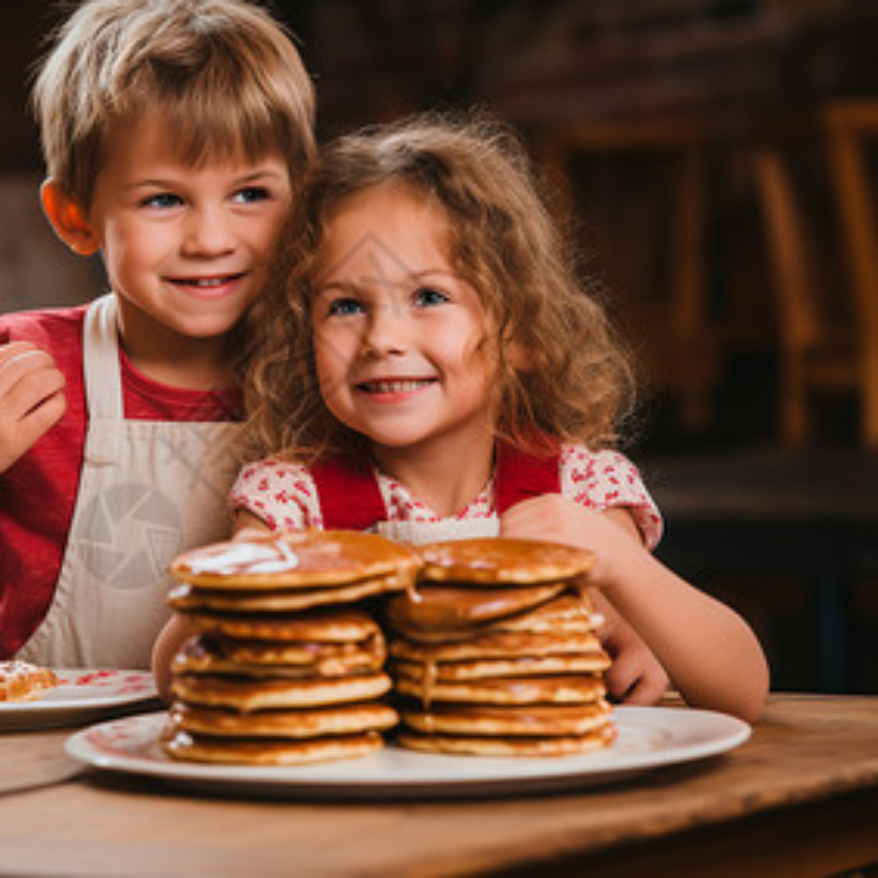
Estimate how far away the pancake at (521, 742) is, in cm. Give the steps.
Edge pixels: (400, 746), (617, 738)
Physical span ~ 12.1 cm
Apparent span = sqrt((617 - 400)**2 + (746 - 738)**2) = 217 px
Focal length ~ 2000 px
Distance = focal length * physical span / apparent span = 2000 * 12.1 / 217 = 111.5 cm
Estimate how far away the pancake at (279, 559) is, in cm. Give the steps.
Edge pixels: (171, 566), (416, 558)
Physical span ~ 14.1 cm
Apparent span = sqrt((416 - 171)**2 + (566 - 558)**2) = 245 px
Distance = focal length * physical span / apparent span = 2000 * 14.1 / 245 = 115.1 cm
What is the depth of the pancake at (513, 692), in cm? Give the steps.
Edge pixels: (396, 693), (605, 689)
Physical span ~ 11.9 cm
Apparent span = sqrt((605 - 396)**2 + (693 - 689)**2) = 209 px
Distance = focal length * physical span / apparent span = 2000 * 11.9 / 209 = 113.9 cm
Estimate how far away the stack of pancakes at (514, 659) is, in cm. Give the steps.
Edge pixels: (388, 660), (609, 660)
Physical span ~ 12.6 cm
Apparent span = 609 - 388 = 221 px
Distance = focal length * physical span / apparent span = 2000 * 12.6 / 221 = 114.0 cm
